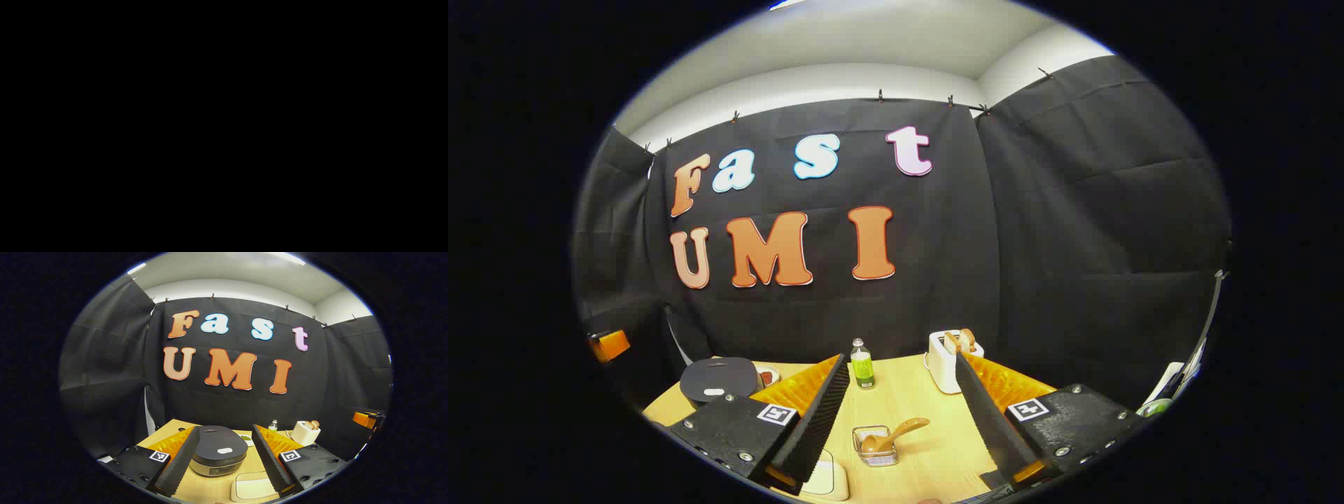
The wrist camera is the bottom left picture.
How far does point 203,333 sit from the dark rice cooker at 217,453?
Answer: Approx. 94.4 centimeters.
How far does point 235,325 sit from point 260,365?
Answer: Approx. 45.2 centimeters.
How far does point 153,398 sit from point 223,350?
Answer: Approx. 89.4 centimeters.
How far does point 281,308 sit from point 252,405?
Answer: Approx. 115.2 centimeters.
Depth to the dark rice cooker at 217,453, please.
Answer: Approx. 28.6 centimeters.
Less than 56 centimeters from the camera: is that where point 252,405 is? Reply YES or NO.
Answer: NO.
